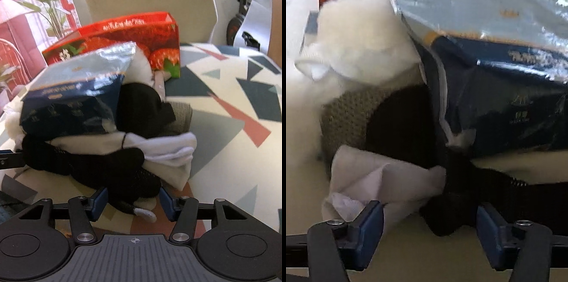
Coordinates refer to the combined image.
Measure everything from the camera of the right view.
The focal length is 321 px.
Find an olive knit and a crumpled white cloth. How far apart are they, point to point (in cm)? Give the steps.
Olive knit: pixel (348, 118), depth ≈ 19.7 cm
Crumpled white cloth: pixel (383, 178), depth ≈ 18.0 cm
Gap across the image ≈ 4.3 cm
Depth gap = 19.7 − 18.0 = 1.7 cm
Distance = √(gap across the image² + depth gap²) = √(4.3² + 1.7²) = 4.6 cm
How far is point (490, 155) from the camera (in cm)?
18.6
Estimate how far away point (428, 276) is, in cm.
19.2
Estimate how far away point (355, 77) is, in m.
0.189
